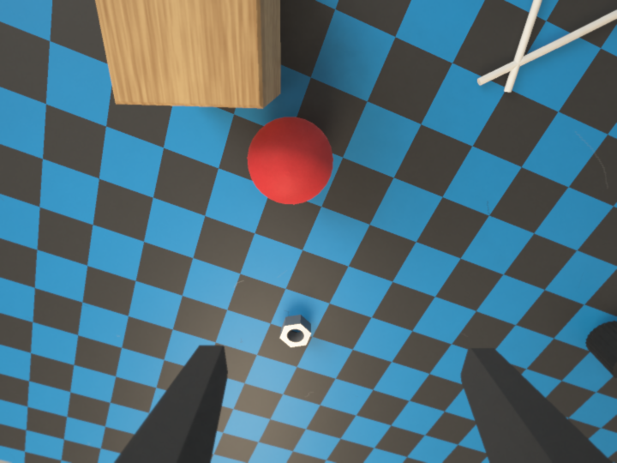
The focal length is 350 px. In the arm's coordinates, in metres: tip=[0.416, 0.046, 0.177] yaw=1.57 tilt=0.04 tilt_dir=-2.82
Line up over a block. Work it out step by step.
Block: at (193, 51)
Spot straight below the gripper: (331, 221)
Offset right in the picture: about -0.042 m
Offset up in the picture: about 0.076 m
Picture right, in the arm's axes = (cos(yaw), sin(yaw)) = (cos(1.57), sin(1.57)) = (0.001, 1.000)
Picture up, in the arm's axes = (-sin(yaw), cos(yaw)) = (-1.000, 0.001)
Move = offset right * picture right + offset up * picture up = -0.042 * (0.001, 1.000) + 0.076 * (-1.000, 0.001) = (-0.076, -0.042) m
New position = tip + move = (0.416, 0.046) + (-0.076, -0.042) = (0.340, 0.004) m
Length of the move = sqrt((-0.076)^2 + (-0.042)^2) = 0.087 m
Lined up before moving (within 0.02 m)? 0.087 >= 0.02, so no
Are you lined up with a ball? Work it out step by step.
Ball: at (290, 160)
Spot straight below the gripper: (331, 221)
Offset right in the picture: about -0.018 m
Offset up in the picture: about 0.041 m
Picture right, in the arm's axes = (cos(yaw), sin(yaw)) = (cos(1.57), sin(1.57)) = (0.001, 1.000)
Picture up, in the arm's axes = (-sin(yaw), cos(yaw)) = (-1.000, 0.001)
Move = offset right * picture right + offset up * picture up = -0.018 * (0.001, 1.000) + 0.041 * (-1.000, 0.001) = (-0.041, -0.018) m
New position = tip + move = (0.416, 0.046) + (-0.041, -0.018) = (0.375, 0.028) m
Length of the move = sqrt((-0.041)^2 + (-0.018)^2) = 0.045 m
Lined up (within 0.02 m)? 0.045 >= 0.02, so no
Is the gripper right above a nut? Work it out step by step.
Nut: at (296, 336)
Spot straight below the gripper: (331, 221)
Offset right in the picture: about -0.019 m
Offset up in the picture: about -0.074 m
Picture right, in the arm's axes = (cos(yaw), sin(yaw)) = (cos(1.57), sin(1.57)) = (0.001, 1.000)
Picture up, in the arm's axes = (-sin(yaw), cos(yaw)) = (-1.000, 0.001)
Move = offset right * picture right + offset up * picture up = -0.019 * (0.001, 1.000) + (-0.074) * (-1.000, 0.001) = (0.074, -0.019) m
New position = tip + move = (0.416, 0.046) + (0.074, -0.019) = (0.490, 0.027) m
Length of the move = sqrt(0.074^2 + (-0.019)^2) = 0.076 m
Lined up (within 0.02 m)? 0.076 >= 0.02, so no
